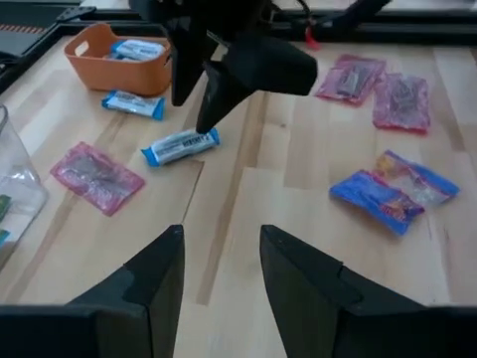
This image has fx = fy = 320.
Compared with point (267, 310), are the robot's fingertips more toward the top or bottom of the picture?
top
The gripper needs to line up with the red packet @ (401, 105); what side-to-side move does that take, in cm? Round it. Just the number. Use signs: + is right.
+24
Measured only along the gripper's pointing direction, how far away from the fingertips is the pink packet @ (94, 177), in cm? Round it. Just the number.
25
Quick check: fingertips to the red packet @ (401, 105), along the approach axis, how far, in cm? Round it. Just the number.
30
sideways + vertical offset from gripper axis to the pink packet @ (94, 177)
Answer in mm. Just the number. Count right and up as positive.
-122, -64
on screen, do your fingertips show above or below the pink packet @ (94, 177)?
below
